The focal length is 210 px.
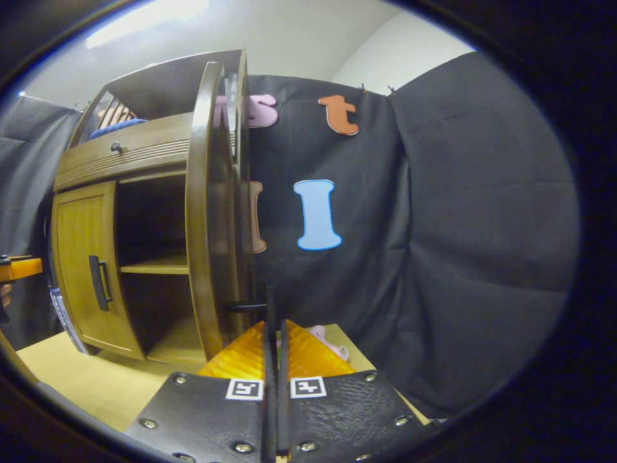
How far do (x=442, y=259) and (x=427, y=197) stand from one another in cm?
29.9

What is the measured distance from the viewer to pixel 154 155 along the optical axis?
0.306 meters

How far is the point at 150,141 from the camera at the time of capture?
0.999 feet

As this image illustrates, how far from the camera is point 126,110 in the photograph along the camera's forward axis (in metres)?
0.512

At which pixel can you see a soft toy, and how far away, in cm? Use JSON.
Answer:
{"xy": [319, 332], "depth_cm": 62.6}

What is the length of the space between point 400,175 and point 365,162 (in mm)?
190

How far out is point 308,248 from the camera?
31.47 inches

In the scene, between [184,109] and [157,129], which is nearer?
[157,129]

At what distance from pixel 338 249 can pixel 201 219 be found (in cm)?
75.8

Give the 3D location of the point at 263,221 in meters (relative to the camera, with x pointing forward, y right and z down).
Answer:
(0.774, -0.172, -0.044)

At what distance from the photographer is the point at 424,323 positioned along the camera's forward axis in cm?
76.2

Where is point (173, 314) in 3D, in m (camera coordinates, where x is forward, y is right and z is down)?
(0.594, -0.492, 0.355)

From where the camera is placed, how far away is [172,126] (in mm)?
319

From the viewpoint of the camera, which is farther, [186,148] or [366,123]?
[366,123]

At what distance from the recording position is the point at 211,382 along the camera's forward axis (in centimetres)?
5.4

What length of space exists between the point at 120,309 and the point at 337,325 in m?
0.778

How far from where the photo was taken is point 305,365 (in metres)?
0.077
